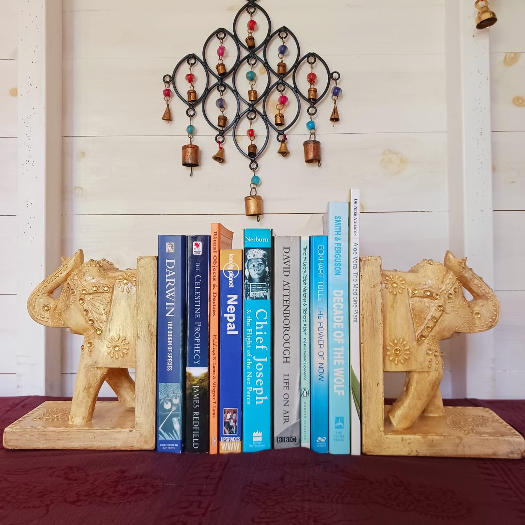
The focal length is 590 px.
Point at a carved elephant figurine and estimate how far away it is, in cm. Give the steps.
Pixel: (429, 324)
Edge pixels: (396, 428), (451, 253)
Size in pixels = √((451 − 396)² + (428 − 253)²) = 183 px
Real size ≈ 16.7 cm
Depth = focal length × real size ÷ size in pixels = 590 × 16.7 ÷ 183 = 53.8 cm
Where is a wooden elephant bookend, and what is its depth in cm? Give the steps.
Pixel: (101, 357)
Edge pixels: (85, 448), (110, 262)
Size in pixels = √((110 − 85)² + (448 − 262)²) = 188 px
Real size ≈ 17.3 cm
Depth = focal length × real size ÷ size in pixels = 590 × 17.3 ÷ 188 = 54.3 cm
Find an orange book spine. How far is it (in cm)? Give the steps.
Pixel: (215, 248)
Edge pixels: (211, 453), (217, 223)
Size in pixels = √((217 − 211)² + (453 − 223)²) = 230 px
Real size ≈ 20.7 cm
Depth = focal length × real size ÷ size in pixels = 590 × 20.7 ÷ 230 = 53.1 cm
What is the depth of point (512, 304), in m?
0.700
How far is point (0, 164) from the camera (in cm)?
72.2
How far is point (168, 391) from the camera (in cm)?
52.7
